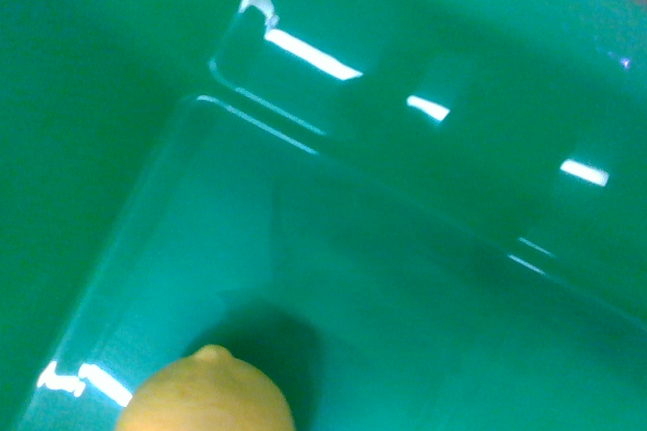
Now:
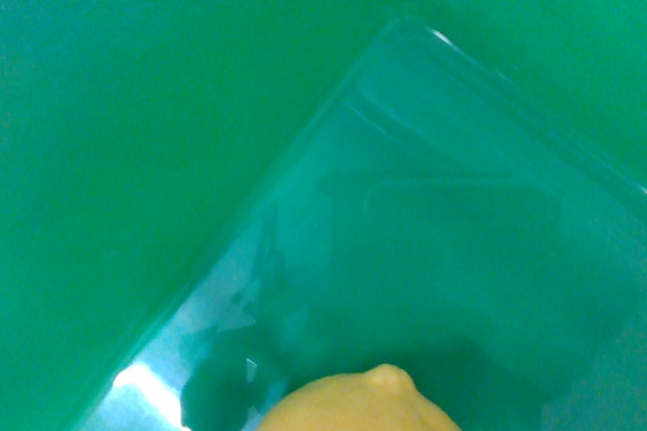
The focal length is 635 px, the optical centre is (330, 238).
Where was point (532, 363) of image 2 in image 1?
[336, 326]
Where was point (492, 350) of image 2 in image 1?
[305, 321]
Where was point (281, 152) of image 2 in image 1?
[125, 202]
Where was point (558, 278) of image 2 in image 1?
[343, 261]
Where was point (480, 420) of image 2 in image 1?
[306, 374]
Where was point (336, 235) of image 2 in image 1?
[178, 256]
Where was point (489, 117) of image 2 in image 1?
[273, 152]
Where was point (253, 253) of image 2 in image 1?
[118, 280]
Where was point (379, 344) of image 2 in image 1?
[224, 332]
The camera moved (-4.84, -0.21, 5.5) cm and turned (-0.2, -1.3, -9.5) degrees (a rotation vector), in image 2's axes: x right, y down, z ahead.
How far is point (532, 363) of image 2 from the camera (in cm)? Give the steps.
Same point in image 1: (336, 326)
Lens distortion: small
Without the rotation = (336, 326) rotated by (0.2, 1.3, 9.5) degrees = (336, 325)
Disparity in x = 336 − 532 = -196 px
Pixels from centre = 336 − 330 = 6 px
Depth = (focal length × move right − pixels from centre × move ahead) ÷ disparity = (635 × (-4.84) − 6 × 5.5) ÷ (-196) = (-3073.4 − 33) ÷ (-196) = -3106.4 ÷ (-196) = 15.8 cm
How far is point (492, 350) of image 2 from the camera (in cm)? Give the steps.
Same point in image 1: (305, 321)
Lens distortion: small
Without the rotation = (305, 321) rotated by (0.2, 1.3, 9.5) degrees = (306, 315)
Disparity in x = 306 − 492 = -186 px
Pixels from centre = 306 − 330 = -24 px
Depth = (focal length × move right − pixels from centre × move ahead) ÷ disparity = (635 × (-4.84) − (-24) × 5.5) ÷ (-186) = (-3073.4 − (-132)) ÷ (-186) = -2941.4 ÷ (-186) = 15.8 cm
